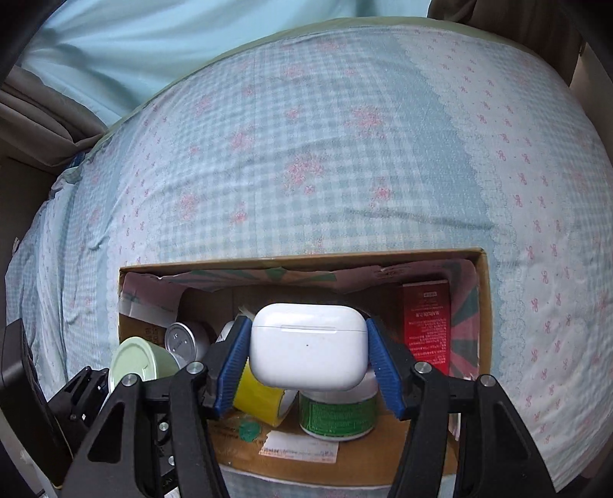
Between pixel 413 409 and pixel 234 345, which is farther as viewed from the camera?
pixel 234 345

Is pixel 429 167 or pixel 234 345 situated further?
pixel 429 167

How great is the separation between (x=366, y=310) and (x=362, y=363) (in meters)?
0.115

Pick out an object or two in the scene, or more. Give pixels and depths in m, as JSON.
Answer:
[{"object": "cardboard box", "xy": [483, 306], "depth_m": 0.111}, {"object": "silver tin", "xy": [184, 338], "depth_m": 0.219}, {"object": "red carton", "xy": [425, 321], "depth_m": 0.167}, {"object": "green-labelled tub", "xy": [337, 415], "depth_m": 0.151}, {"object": "white earbud case", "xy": [308, 344], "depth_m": 0.105}]

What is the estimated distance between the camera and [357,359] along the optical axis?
0.102 m

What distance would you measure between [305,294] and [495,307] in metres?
0.205

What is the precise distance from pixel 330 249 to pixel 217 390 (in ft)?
0.610

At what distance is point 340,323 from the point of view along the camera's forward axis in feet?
0.355

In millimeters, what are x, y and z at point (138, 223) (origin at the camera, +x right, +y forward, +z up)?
(-289, 323, 67)

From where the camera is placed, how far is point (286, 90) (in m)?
0.281

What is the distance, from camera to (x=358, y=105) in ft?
0.816

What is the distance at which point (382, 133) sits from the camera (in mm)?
235

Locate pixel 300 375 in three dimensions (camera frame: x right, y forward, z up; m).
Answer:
(-0.003, 0.101, -0.053)

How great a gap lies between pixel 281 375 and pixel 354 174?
0.691ft

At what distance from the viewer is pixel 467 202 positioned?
7.96 inches

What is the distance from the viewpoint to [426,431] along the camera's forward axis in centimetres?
4.5

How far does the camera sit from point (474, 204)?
20.0cm

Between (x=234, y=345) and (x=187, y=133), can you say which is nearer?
(x=234, y=345)
